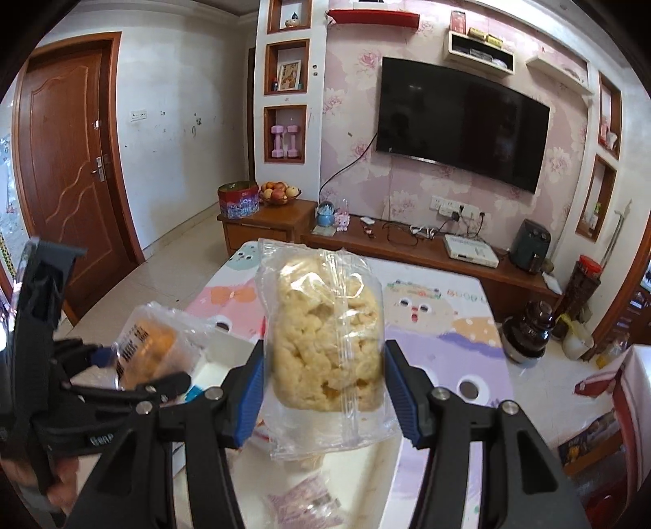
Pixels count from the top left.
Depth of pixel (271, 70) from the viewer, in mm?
About 1135 millimetres.

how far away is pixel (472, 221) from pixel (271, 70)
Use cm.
About 164.0 centimetres.

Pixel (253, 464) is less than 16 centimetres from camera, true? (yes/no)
No.

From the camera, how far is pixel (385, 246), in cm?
About 133.2 centimetres.

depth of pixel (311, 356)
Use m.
About 0.106 metres.

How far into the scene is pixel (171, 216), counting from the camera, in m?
About 2.046 metres.

